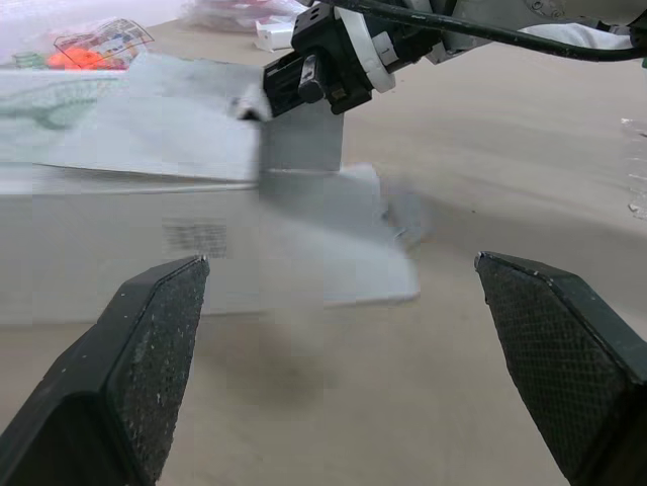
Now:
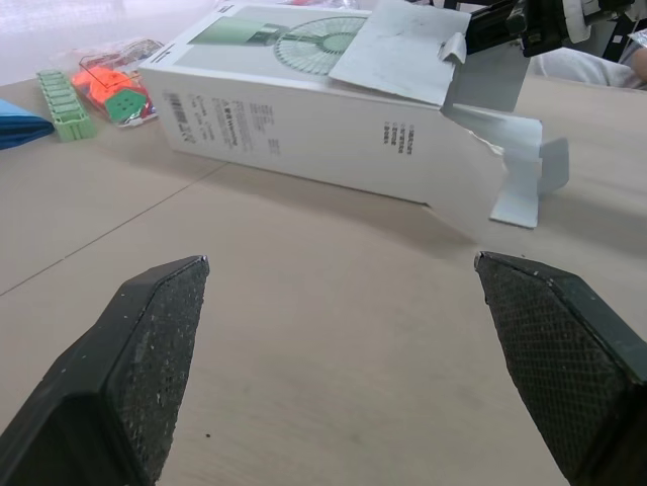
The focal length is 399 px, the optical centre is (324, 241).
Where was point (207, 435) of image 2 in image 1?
hidden
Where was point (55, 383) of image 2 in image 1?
on the gripper
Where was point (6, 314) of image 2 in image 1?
out of view
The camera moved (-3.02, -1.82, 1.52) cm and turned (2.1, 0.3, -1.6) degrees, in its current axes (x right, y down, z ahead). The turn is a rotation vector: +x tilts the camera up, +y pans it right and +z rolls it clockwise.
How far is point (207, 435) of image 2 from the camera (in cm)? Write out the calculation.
Same point in image 1: hidden, so can't triangulate
Depth by eye ≈ 17.0 cm
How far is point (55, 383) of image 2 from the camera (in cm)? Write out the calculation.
Same point in image 1: it moves with the camera, so can't triangulate
Depth by eye ≈ 5.5 cm
